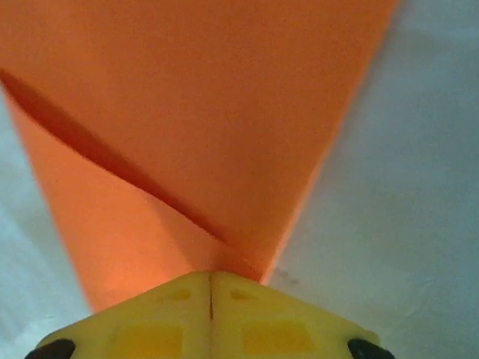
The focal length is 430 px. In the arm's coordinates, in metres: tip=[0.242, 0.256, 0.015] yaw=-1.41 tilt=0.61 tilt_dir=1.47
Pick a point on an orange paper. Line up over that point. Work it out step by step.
Orange paper: pixel (192, 15)
Going straight down, the gripper lands at: (224, 279)
Error right in the image ≈ -0.007 m
Error up in the image ≈ 0.058 m
Image right, in the arm's axes = (cos(yaw), sin(yaw)) = (cos(-1.41), sin(-1.41)) = (0.160, -0.987)
Image up, in the arm's axes = (-sin(yaw), cos(yaw)) = (0.987, 0.160)
Move = error right × image right + error up × image up = -0.007 × (0.160, -0.987) + 0.058 × (0.987, 0.160) = (0.056, 0.016) m
New position = tip + move = (0.242, 0.256) + (0.056, 0.016) = (0.298, 0.272) m
Length of the move = √(0.056² + 0.016²) = 0.058 m
Lined up to begin with (within 0.02 m)? 0.058 ≥ 0.02, so no
